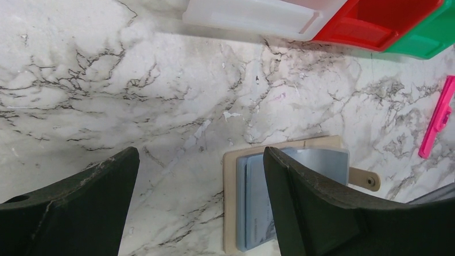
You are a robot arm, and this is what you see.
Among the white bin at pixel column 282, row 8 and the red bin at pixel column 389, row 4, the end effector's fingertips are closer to the white bin.
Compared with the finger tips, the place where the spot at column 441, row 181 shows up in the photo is lower.
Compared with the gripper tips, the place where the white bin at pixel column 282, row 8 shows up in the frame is higher.
